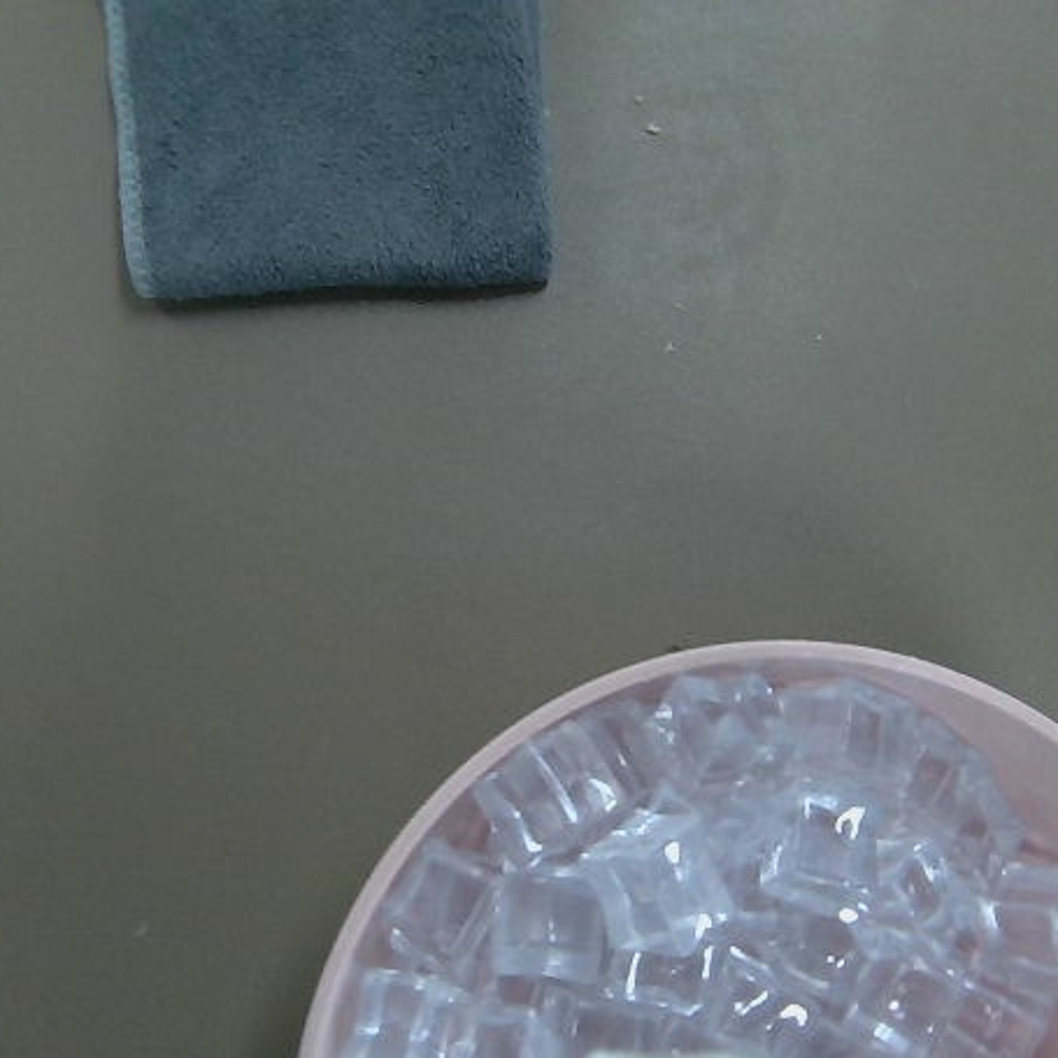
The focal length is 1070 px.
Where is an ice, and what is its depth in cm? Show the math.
Location: (654, 877)
Edge pixels: (630, 818), (684, 954)
Size in the image = √((684 − 630)² + (954 − 818)²) = 146 px
Actual size ≈ 3.2 cm
Depth = focal length × actual size / size in the image = 1070 × 3.2 / 146 = 23.5 cm
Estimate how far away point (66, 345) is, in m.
0.311
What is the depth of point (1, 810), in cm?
29.9
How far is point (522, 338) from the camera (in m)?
0.320
